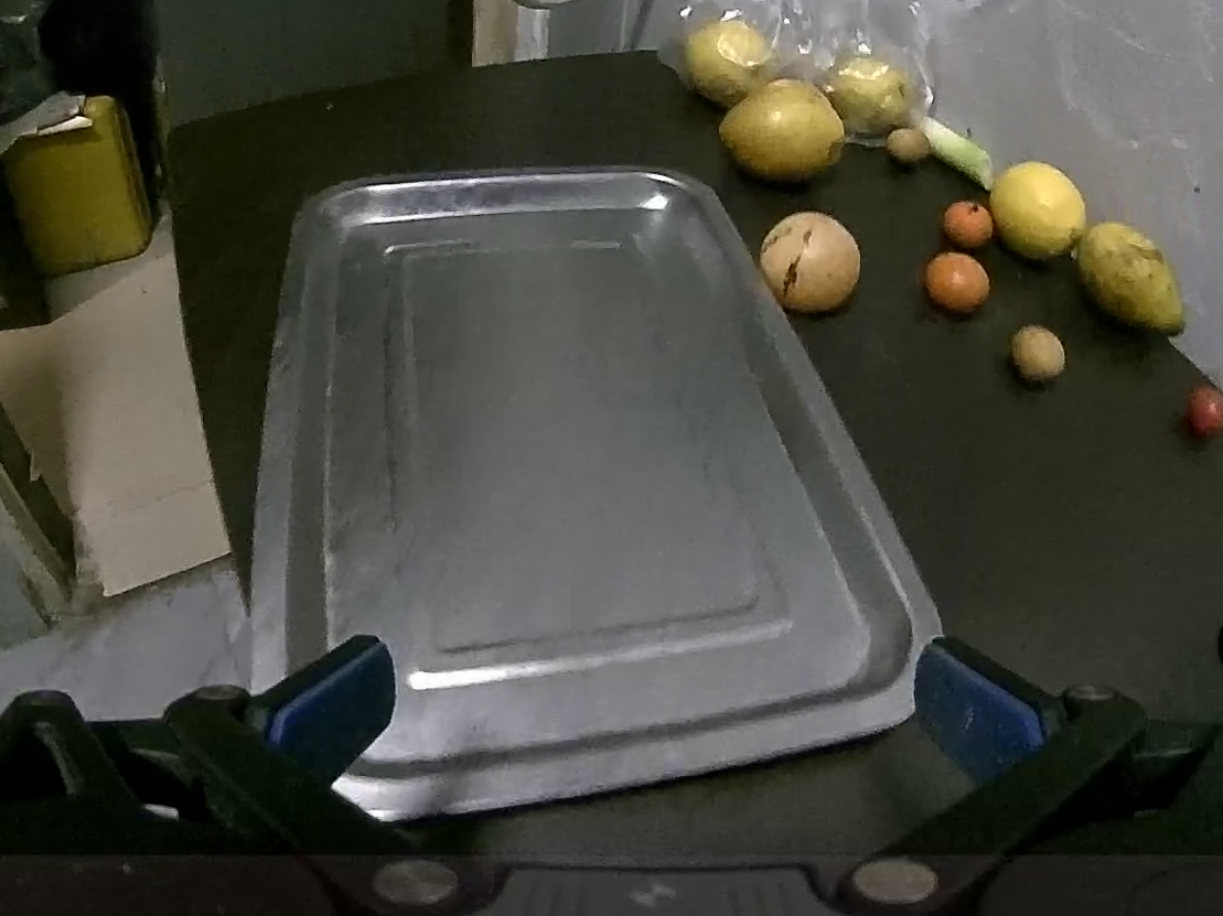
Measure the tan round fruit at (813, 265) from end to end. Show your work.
Actual span ≈ 4.8 cm
Endpoints: (788, 215), (836, 310)
Span in pixels = √((836 - 788)² + (310 - 215)²) = 106 px
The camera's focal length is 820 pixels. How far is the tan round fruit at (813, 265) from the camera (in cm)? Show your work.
Distance = focal length · actual span / span in pixels = 820 · 4.8 / 106 = 37.1 cm
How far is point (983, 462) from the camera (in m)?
0.32
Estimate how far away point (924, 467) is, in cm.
31.1
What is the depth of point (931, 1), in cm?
47.9
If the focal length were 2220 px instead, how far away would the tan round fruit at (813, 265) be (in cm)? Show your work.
Distance = focal length · actual span / span in pixels = 2220 · 4.8 / 106 = 100.5 cm
